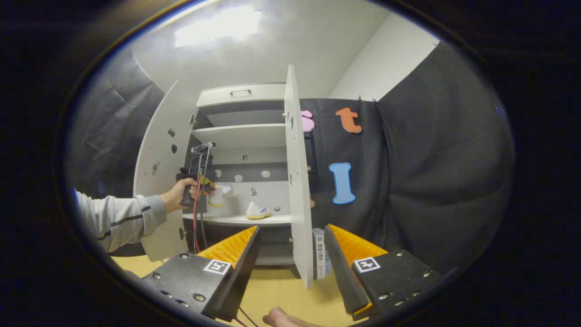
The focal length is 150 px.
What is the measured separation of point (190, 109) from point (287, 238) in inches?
35.85

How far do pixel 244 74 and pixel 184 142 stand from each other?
1675 millimetres

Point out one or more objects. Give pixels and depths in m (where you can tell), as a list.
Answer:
- resting shoe (257, 210): 0.519 m
- shelf (241, 220): 0.487 m
- wooden floor (272, 290)
- book (319, 254)

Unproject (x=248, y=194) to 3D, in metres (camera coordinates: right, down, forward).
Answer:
(-0.242, 0.176, 0.782)

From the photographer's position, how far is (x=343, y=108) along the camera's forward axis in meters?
1.10

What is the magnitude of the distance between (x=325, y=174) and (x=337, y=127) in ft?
1.41

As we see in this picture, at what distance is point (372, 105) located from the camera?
1086 millimetres

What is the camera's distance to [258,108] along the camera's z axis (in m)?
0.71

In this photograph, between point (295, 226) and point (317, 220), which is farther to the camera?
point (317, 220)

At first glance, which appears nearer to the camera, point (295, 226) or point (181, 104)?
point (295, 226)

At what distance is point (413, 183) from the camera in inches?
28.01

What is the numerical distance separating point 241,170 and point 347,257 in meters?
0.81

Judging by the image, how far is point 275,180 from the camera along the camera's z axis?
818 mm

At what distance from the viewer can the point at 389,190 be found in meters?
0.91

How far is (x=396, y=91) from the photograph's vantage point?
79.8 centimetres

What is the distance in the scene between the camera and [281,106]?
710 mm

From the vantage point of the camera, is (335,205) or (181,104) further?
(335,205)

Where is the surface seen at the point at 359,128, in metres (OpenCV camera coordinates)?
(0.546, -0.349, 1.029)
